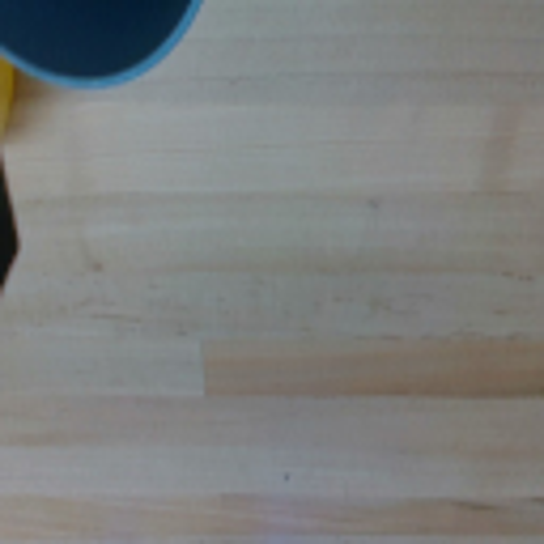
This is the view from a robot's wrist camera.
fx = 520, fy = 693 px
[request] Which of these is closer to the viewer: the point at (337, 261) or the point at (376, 410)?
[reply] the point at (337, 261)
[request] how far away is the point at (10, 490) from the camera in this shot
In centimeters, please. A rough figure will do.
[reply] 38cm
[request] Tell me the distance from the viewpoint to the point at (133, 74). In centimeters, please. A rough figure will do.
[reply] 14cm
[request] is the camera less than 41cm away from the point at (176, 65)
Write 1 for yes and 0 for no.
[reply] 1
[request] What's the range from the camera to the point at (469, 27) (centimeters)? A rough figure will do.
[reply] 23cm
[request] Would you say the point at (61, 82) lies more than 20cm from where the camera is? Write 1 for yes and 0 for no.
[reply] 0
[request] dist the point at (10, 490) to the point at (469, 27) (centimeters)? A rough figure will do.
[reply] 37cm
